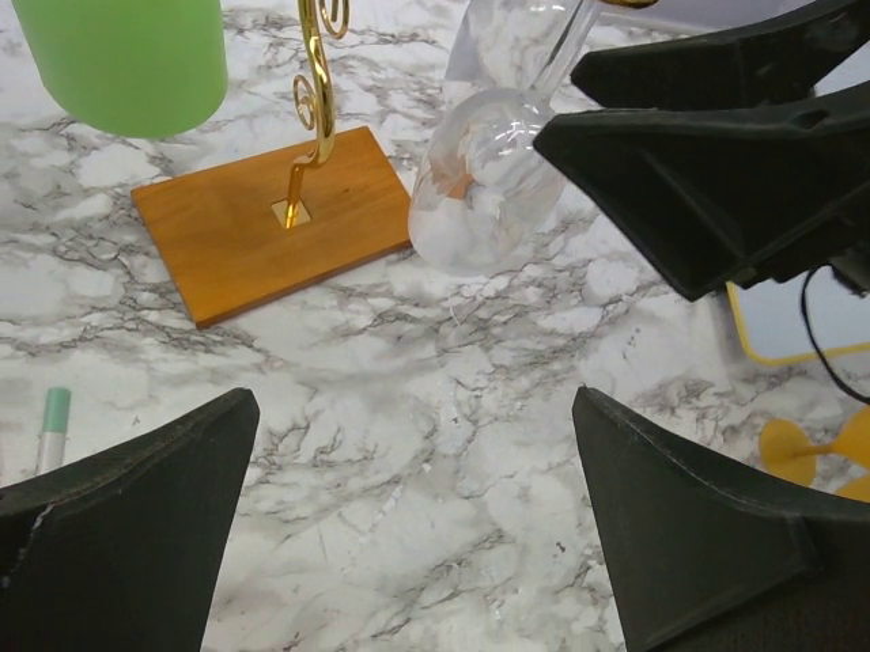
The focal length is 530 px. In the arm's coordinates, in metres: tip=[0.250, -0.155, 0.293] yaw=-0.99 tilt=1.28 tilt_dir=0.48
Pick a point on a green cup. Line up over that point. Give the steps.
Green cup: pixel (133, 67)
Going straight down, the gripper lands at: (309, 494)
Offset right in the picture ≈ -0.110 m
Offset up in the picture ≈ 0.146 m
Picture right, in the arm's axes = (cos(yaw), sin(yaw)) = (cos(-0.99), sin(-0.99)) = (0.549, -0.836)
Picture up, in the arm's axes = (-sin(yaw), cos(yaw)) = (0.836, 0.549)
Move = offset right × picture right + offset up × picture up = -0.110 × (0.549, -0.836) + 0.146 × (0.836, 0.549) = (0.062, 0.172) m
Goal = tip + move = (0.250, -0.155) + (0.062, 0.172) = (0.312, 0.017) m
Distance to move = √(0.062² + 0.172²) = 0.183 m
Lined up to begin with (within 0.02 m)? 0.183 ≥ 0.02, so no
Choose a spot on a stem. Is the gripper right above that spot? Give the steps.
Stem: pixel (566, 53)
Going straight down, the gripper lands at: (309, 494)
Offset right in the picture ≈ 0.094 m
Offset up in the picture ≈ 0.215 m
Picture right, in the arm's axes = (cos(yaw), sin(yaw)) = (cos(-0.99), sin(-0.99)) = (0.549, -0.836)
Picture up, in the arm's axes = (-sin(yaw), cos(yaw)) = (0.836, 0.549)
Move = offset right × picture right + offset up × picture up = 0.094 × (0.549, -0.836) + 0.215 × (0.836, 0.549) = (0.231, 0.039) m
Goal = tip + move = (0.250, -0.155) + (0.231, 0.039) = (0.481, -0.116) m
Distance to move = √(0.231² + 0.039²) = 0.234 m
Lined up (within 0.02 m)? 0.234 ≥ 0.02, so no
